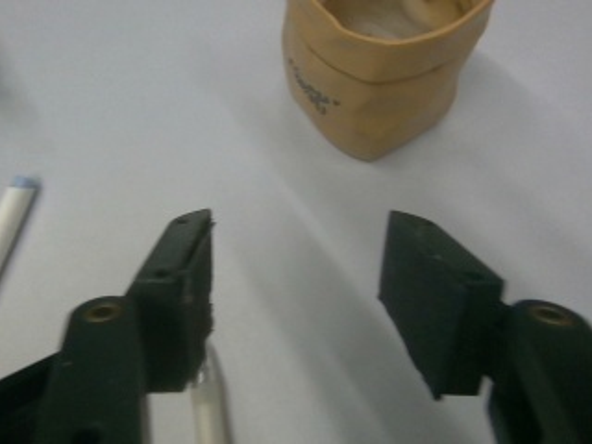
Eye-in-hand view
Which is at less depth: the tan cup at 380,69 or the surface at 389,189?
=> tan cup at 380,69
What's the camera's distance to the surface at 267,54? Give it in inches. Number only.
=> 9.2
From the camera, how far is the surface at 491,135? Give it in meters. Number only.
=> 0.204
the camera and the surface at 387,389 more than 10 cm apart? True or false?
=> True.
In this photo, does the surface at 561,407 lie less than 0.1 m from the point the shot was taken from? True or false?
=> True.
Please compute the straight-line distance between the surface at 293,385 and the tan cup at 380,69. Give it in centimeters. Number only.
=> 12.6
